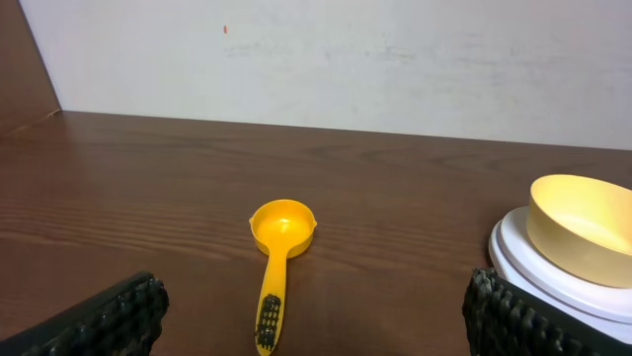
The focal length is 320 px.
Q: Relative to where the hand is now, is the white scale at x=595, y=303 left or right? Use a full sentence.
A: From the hand's current position, the white scale at x=595, y=303 is to the right.
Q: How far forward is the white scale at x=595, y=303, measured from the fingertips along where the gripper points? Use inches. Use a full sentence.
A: Measured along the approach axis, the fingertips are short of the white scale at x=595, y=303 by 4.4 in.
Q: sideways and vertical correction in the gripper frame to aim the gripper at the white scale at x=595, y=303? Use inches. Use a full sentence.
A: To center the white scale at x=595, y=303 on the tool axis, the gripper moves 8.7 in to the right and 5.0 in down.
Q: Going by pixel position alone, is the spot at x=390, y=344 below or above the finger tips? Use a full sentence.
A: In the camera image, the spot at x=390, y=344 is below the finger tips.
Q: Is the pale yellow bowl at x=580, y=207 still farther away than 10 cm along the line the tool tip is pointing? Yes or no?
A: yes
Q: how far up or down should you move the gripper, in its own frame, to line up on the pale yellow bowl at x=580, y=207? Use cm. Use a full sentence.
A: The up/down move of the end effector in its own frame that lines it up with the pale yellow bowl at x=580, y=207 is 9.6 cm down.
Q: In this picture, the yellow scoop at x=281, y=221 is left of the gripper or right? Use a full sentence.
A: The yellow scoop at x=281, y=221 is positioned to the gripper's left.
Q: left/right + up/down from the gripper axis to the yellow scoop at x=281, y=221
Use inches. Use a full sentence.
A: The alignment correction needed for the yellow scoop at x=281, y=221 in the gripper's own frame is 1.6 in to the left and 4.9 in down.
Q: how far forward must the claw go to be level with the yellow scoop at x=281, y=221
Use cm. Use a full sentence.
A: The approach depth from the fingertips to the yellow scoop at x=281, y=221 is about 22.5 cm.
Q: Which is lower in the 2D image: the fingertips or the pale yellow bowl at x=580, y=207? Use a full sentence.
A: The fingertips are lower in the 2D image.
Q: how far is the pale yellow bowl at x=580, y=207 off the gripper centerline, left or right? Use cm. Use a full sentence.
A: For the fingers to line up with the pale yellow bowl at x=580, y=207, the hand should shift 26.6 cm to the right.
